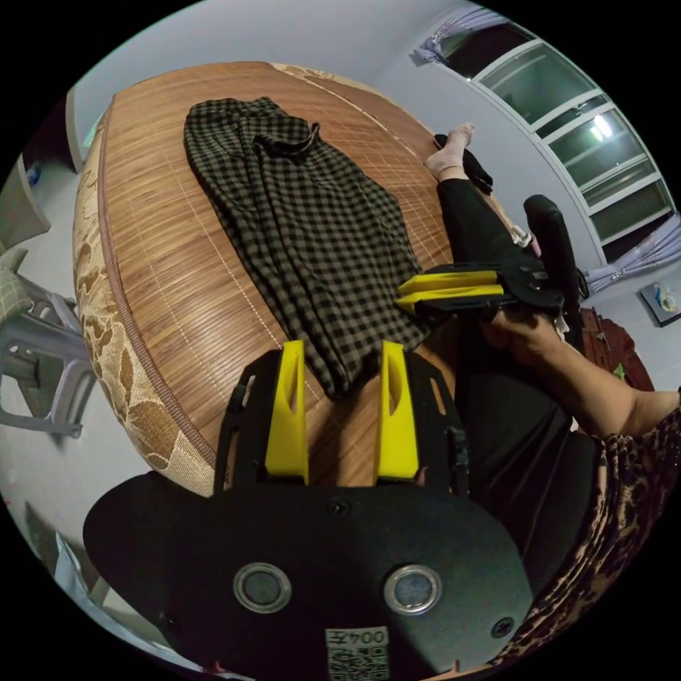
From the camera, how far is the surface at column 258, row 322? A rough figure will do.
0.21 meters

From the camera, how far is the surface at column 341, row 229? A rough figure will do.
0.28 meters

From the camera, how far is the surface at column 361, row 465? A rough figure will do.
0.22 meters

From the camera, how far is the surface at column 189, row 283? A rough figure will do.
0.18 meters

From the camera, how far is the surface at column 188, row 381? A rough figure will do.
0.16 meters

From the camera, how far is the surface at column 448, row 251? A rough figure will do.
0.44 meters

